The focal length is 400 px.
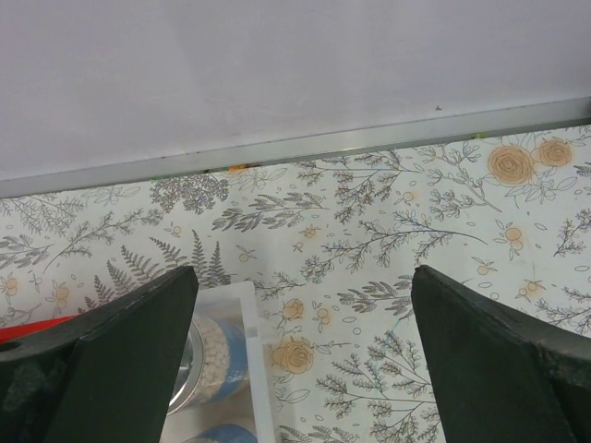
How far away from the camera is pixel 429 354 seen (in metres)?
0.128

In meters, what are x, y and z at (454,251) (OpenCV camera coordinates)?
(0.138, 0.026, 0.342)

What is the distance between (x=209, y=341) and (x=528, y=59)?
1.083 ft

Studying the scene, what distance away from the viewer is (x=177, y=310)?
13.1 centimetres

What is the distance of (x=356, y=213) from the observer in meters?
0.366

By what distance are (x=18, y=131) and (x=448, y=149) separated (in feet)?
1.291

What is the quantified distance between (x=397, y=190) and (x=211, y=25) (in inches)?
8.17

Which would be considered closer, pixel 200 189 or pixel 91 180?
pixel 200 189

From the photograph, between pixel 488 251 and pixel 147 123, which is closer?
pixel 488 251

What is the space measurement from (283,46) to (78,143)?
23.3 cm

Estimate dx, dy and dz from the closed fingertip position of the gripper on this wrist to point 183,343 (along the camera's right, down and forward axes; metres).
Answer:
(-0.041, 0.022, -0.011)

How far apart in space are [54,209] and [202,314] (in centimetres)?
24.1

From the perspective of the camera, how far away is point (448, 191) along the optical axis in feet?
1.180

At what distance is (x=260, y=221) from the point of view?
0.377m

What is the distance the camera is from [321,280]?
35.2cm

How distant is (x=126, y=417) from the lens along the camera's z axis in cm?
9.4

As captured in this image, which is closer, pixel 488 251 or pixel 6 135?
pixel 488 251

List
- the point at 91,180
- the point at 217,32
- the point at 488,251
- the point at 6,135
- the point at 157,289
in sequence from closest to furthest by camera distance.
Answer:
the point at 157,289 → the point at 217,32 → the point at 488,251 → the point at 6,135 → the point at 91,180

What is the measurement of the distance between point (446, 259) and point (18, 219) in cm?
42.7

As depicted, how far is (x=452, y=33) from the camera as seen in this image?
29.0 centimetres

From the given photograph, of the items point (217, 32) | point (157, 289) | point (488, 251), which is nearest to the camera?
point (157, 289)

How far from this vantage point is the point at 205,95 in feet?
1.110

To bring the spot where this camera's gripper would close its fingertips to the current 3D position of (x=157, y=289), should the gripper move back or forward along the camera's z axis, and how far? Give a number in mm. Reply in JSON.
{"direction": "back", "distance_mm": 33}

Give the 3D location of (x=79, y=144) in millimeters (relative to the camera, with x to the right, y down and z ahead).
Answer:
(-211, -76, 395)

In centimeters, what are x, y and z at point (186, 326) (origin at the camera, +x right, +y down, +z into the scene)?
(-3.9, 3.7, 14.1)

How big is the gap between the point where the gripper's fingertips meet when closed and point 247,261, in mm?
224

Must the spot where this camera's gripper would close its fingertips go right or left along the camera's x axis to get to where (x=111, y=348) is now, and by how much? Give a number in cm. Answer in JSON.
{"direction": "left", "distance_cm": 4.3}
